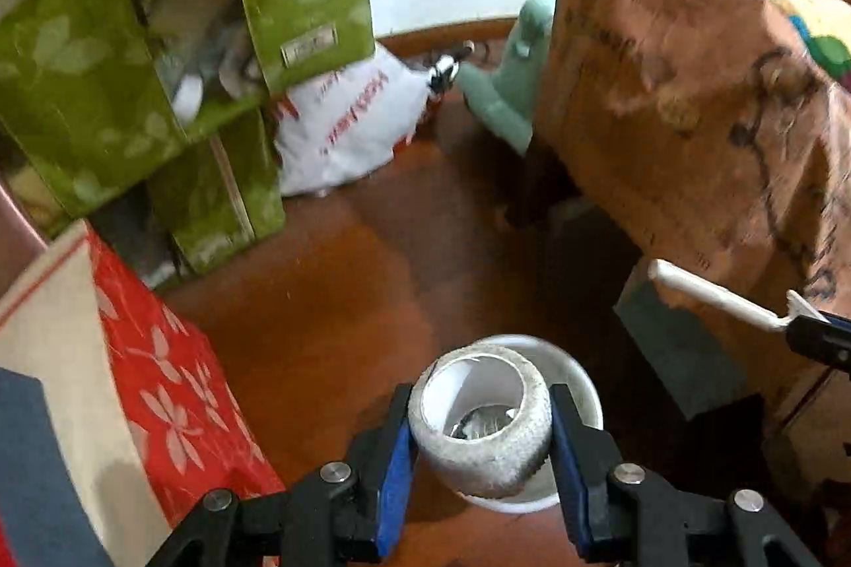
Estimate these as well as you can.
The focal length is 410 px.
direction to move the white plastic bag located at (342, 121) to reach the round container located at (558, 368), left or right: right
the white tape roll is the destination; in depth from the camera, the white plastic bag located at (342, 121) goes closer
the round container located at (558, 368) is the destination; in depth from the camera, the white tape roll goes farther
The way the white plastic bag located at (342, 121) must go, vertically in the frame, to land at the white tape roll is down.
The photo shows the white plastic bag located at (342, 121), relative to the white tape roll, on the left.
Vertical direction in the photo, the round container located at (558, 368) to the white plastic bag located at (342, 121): up.
